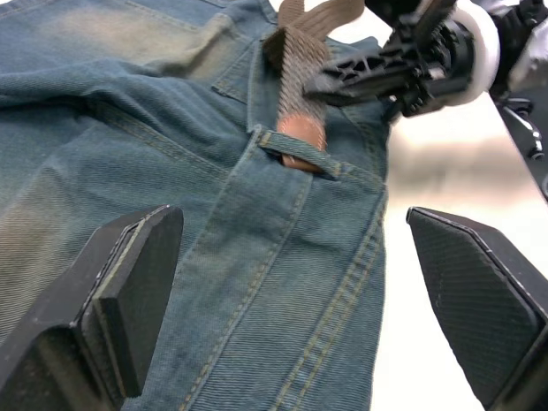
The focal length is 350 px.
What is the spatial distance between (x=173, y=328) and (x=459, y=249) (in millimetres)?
152

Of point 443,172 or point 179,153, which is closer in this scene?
point 179,153

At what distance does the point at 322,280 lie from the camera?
20.8cm

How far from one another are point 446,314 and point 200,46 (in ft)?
0.903

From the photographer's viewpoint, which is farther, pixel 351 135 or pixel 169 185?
pixel 351 135

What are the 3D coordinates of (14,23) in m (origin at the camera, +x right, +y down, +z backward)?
(-0.218, -0.153, -0.291)

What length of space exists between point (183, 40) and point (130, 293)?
308 millimetres

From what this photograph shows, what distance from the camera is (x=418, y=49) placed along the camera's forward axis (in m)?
0.217

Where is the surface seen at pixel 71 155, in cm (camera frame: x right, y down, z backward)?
(-11.8, -2.9, -20.2)

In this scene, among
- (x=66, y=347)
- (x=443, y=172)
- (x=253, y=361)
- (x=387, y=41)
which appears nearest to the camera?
(x=66, y=347)

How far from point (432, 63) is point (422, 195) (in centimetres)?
11.1

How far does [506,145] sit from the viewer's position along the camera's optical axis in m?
0.354

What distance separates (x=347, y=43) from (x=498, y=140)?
187 mm

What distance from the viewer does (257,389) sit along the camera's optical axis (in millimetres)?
174

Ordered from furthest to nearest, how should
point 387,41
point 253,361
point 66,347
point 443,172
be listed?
1. point 443,172
2. point 387,41
3. point 253,361
4. point 66,347

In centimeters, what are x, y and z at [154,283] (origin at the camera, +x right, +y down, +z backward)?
(-2.6, 1.7, -7.7)

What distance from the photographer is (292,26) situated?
0.847 ft

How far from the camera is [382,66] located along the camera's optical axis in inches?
8.62

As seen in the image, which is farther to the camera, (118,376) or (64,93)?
(64,93)

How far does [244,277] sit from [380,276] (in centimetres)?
8.4

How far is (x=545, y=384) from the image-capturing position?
0.191 feet

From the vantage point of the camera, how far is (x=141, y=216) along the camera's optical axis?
0.264ft

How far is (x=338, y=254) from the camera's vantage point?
218 millimetres
